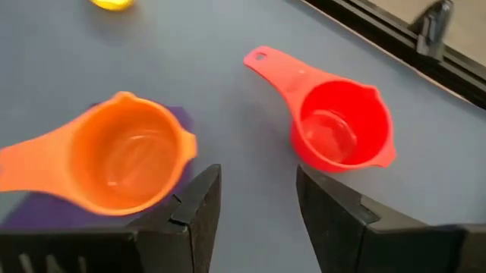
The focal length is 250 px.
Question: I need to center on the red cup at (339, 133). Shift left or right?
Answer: Right

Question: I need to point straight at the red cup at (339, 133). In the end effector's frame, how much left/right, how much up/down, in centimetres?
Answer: Right by 8.2 cm, then down by 2.2 cm

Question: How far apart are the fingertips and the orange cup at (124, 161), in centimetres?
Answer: 13.5 cm

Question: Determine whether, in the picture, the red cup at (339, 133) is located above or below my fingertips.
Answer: Above

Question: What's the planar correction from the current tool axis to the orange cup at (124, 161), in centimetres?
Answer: Left by 10.3 cm, then down by 3.2 cm

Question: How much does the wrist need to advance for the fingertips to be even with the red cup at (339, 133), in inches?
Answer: 4.8 in

